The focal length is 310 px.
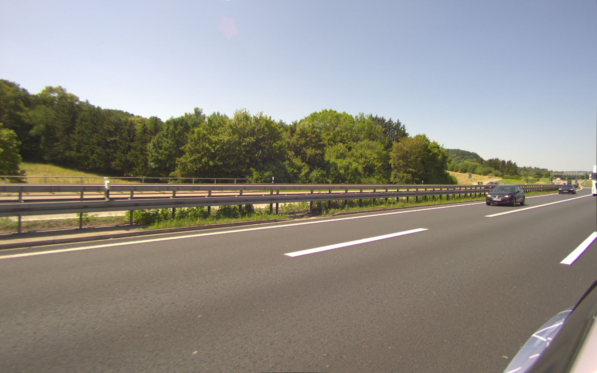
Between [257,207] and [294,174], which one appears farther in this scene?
[294,174]

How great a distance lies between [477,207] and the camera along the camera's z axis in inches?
734

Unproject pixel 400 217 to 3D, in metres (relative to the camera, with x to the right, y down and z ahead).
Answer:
(4.64, 1.46, 13.51)

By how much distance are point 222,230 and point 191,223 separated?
1.27 meters

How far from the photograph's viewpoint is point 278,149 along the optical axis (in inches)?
1480

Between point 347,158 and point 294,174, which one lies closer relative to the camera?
point 294,174

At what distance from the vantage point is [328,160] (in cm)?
4246

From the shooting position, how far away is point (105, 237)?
851cm

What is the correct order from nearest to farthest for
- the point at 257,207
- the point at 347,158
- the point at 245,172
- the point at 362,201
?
the point at 257,207 → the point at 362,201 → the point at 245,172 → the point at 347,158

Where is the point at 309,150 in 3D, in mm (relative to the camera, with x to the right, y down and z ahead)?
(1913, -3995, 40007)

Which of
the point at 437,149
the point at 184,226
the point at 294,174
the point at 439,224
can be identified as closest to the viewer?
the point at 184,226

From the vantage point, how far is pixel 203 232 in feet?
30.4

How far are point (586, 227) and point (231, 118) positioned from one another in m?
32.6

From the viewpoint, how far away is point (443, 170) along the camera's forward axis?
6401 centimetres

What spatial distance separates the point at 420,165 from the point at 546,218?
45454 millimetres

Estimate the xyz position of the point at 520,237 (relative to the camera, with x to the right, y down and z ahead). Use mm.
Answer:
(6211, 1452, 8493)

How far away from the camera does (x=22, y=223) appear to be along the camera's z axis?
8.73 metres

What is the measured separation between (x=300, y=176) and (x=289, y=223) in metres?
26.6

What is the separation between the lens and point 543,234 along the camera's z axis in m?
9.06

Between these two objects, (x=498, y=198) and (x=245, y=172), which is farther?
(x=245, y=172)

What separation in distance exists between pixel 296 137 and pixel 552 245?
1352 inches

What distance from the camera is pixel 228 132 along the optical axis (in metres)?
34.4

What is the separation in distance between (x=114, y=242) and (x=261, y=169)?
27431mm
